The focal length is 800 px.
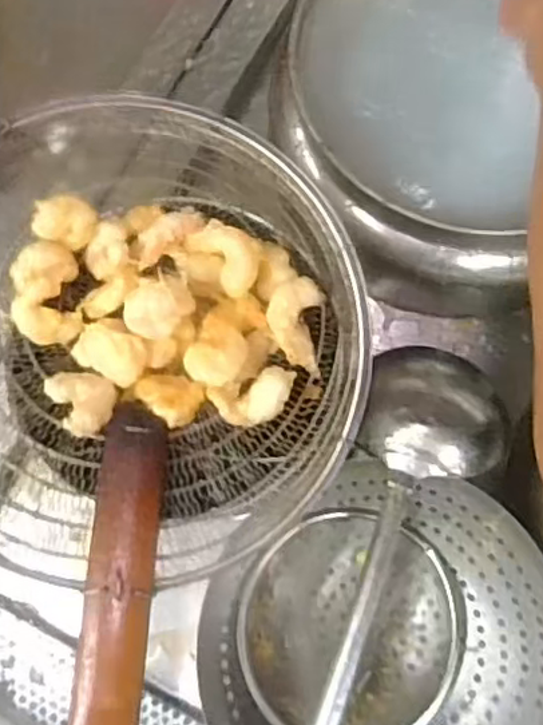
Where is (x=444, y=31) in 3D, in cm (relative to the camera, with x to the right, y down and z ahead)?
(15.1, -28.9, 67.1)

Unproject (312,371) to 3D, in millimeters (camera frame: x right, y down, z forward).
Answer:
(29, 5, 569)

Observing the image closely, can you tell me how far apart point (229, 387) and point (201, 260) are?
92 mm

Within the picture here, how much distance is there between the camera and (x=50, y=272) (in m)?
0.551

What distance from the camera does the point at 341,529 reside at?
688 mm

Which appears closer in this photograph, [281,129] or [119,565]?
[119,565]

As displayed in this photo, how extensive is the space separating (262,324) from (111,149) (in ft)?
1.004

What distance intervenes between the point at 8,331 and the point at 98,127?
0.918 ft

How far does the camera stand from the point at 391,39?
0.682m

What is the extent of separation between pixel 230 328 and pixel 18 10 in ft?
1.711

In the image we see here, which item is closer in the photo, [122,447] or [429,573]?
[122,447]

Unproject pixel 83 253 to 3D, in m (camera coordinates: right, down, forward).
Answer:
(-0.134, -0.079, 0.574)

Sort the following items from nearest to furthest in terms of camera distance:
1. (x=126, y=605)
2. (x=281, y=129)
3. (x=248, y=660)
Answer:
(x=126, y=605) → (x=248, y=660) → (x=281, y=129)

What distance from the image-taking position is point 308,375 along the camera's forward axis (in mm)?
570

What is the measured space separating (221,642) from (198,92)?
1.671ft

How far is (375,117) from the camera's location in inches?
26.72

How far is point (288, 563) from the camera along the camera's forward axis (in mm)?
677

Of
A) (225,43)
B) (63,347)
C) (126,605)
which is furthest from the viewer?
(225,43)

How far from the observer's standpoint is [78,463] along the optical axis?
0.544 m

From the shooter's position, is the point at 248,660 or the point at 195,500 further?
the point at 248,660

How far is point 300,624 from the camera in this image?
68.2 cm

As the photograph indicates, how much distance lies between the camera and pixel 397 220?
637 millimetres

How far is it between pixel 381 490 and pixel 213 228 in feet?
0.832
